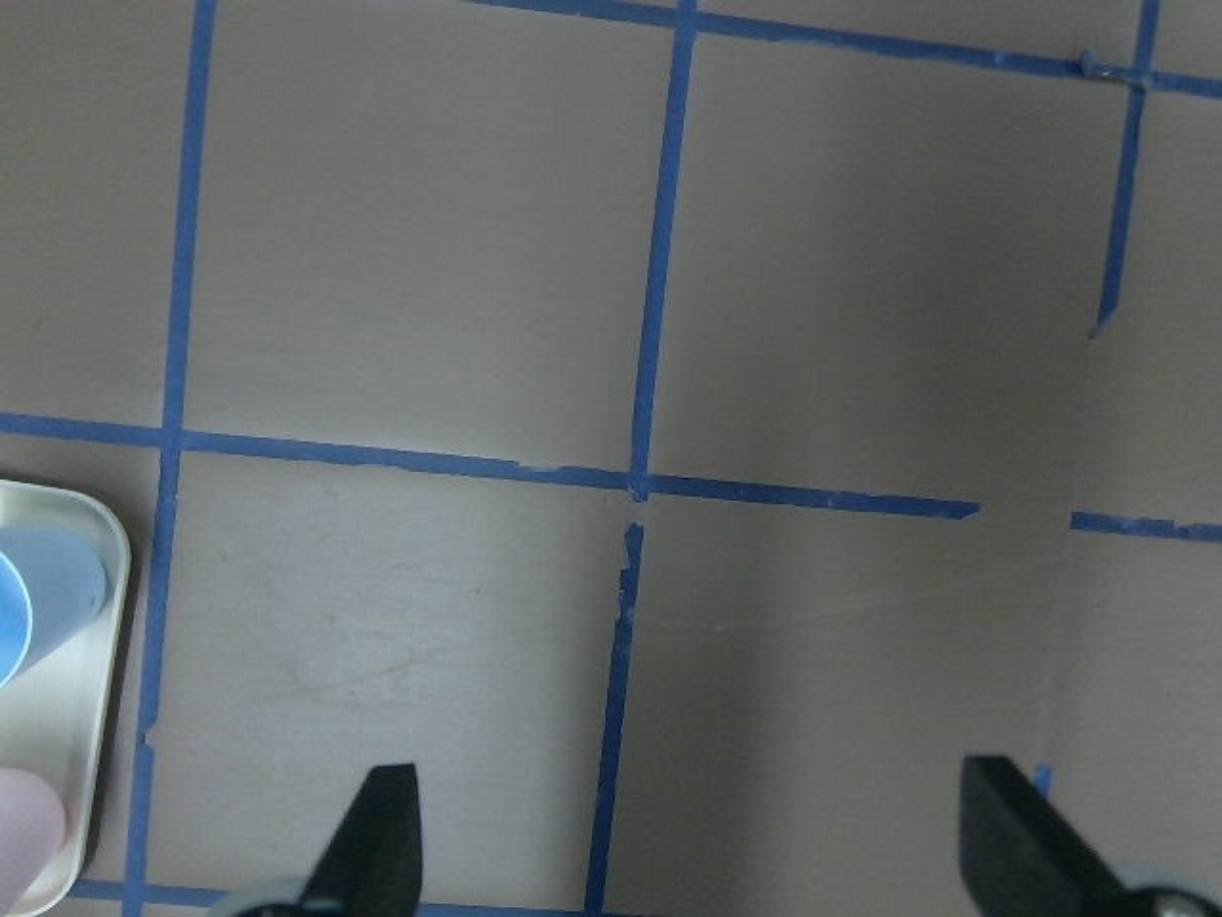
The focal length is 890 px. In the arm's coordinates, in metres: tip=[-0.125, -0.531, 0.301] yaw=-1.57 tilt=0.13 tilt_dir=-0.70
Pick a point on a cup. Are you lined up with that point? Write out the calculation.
Cup: at (52, 577)
Where the gripper would land: (597, 562)
Offset right in the picture ≈ -0.245 m
Offset up in the picture ≈ 0.008 m
Picture right, in the arm's axes = (cos(yaw), sin(yaw)) = (cos(-1.57), sin(-1.57)) = (0.001, -1.000)
Picture up, in the arm's axes = (-sin(yaw), cos(yaw)) = (1.000, 0.001)
Move = offset right × picture right + offset up × picture up = -0.245 × (0.001, -1.000) + 0.008 × (1.000, 0.001) = (0.008, 0.245) m
Goal = tip + move = (-0.125, -0.531) + (0.008, 0.245) = (-0.117, -0.286) m
Length of the move = √(0.008² + 0.245²) = 0.245 m
Lined up (within 0.02 m)? 0.245 ≥ 0.02, so no
